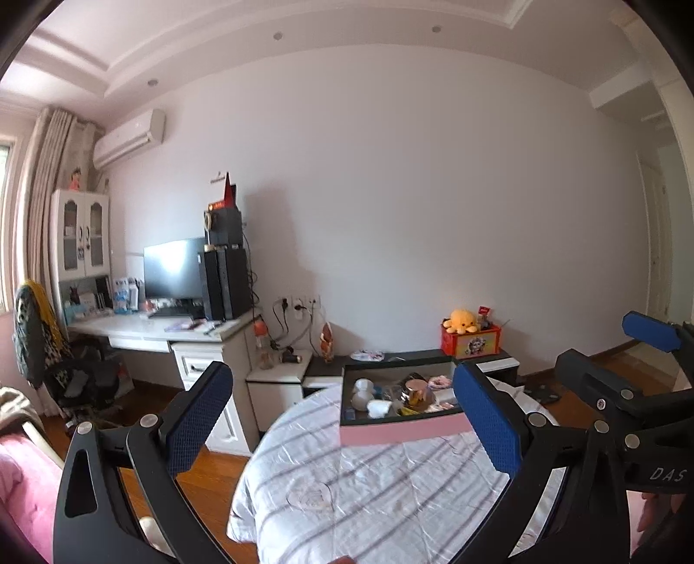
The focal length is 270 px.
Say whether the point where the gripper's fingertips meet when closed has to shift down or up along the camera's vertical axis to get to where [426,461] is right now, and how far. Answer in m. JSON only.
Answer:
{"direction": "down", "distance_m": 0.244}

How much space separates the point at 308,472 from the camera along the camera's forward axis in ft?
1.099

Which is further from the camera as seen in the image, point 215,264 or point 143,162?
point 143,162

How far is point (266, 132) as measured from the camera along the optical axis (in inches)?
58.02

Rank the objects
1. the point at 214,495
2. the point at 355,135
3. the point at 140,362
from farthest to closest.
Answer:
the point at 140,362
the point at 355,135
the point at 214,495

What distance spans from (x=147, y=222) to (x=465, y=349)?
7.542 ft

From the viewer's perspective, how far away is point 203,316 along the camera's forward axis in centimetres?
132.8

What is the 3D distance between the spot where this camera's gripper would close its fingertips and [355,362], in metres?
1.398

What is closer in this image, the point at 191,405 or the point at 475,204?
the point at 191,405

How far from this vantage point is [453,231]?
147.7 cm

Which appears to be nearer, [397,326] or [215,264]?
[215,264]

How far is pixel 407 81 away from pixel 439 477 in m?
2.003

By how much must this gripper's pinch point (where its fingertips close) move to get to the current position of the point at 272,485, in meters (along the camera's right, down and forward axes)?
(-0.100, 0.261, 0.175)

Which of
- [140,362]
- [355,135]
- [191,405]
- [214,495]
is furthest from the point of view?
[140,362]

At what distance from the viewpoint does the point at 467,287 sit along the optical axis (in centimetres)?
150.6

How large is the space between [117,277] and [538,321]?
10.708ft

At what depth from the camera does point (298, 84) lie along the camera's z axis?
1.423m

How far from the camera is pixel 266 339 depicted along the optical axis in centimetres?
132.6

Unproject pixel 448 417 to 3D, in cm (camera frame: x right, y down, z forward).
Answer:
(18.5, 22.6, 39.0)

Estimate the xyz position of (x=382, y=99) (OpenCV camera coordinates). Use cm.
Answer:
(27.4, -120.0, 141.0)

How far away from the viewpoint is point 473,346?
4.370ft

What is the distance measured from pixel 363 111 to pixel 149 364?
2.464 metres

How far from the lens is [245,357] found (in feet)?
4.199

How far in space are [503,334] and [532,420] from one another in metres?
1.810

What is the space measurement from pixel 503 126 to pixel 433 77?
23.26 inches

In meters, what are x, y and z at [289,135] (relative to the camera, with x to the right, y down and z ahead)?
(-0.315, -0.938, 1.469)

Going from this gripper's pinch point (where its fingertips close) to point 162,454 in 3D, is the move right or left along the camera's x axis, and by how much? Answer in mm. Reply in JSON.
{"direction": "left", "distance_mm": 54}
